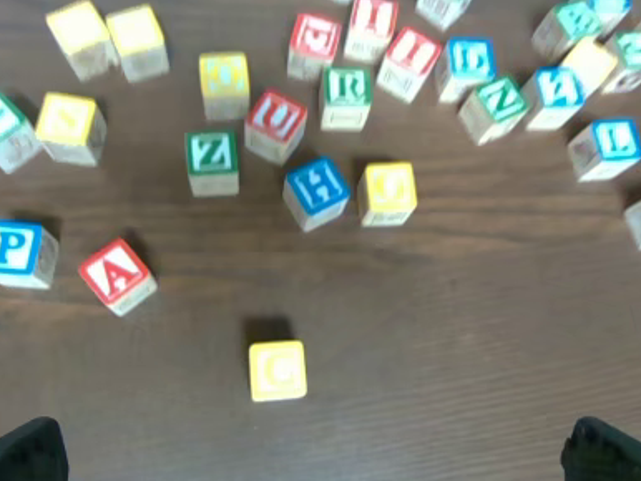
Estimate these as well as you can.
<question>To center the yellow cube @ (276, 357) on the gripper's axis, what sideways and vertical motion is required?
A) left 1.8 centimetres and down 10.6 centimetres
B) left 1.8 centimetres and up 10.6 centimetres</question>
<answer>A</answer>
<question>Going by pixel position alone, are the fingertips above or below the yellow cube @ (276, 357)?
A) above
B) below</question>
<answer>B</answer>
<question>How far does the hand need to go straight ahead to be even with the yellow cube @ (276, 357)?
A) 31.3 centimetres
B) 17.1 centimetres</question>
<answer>B</answer>
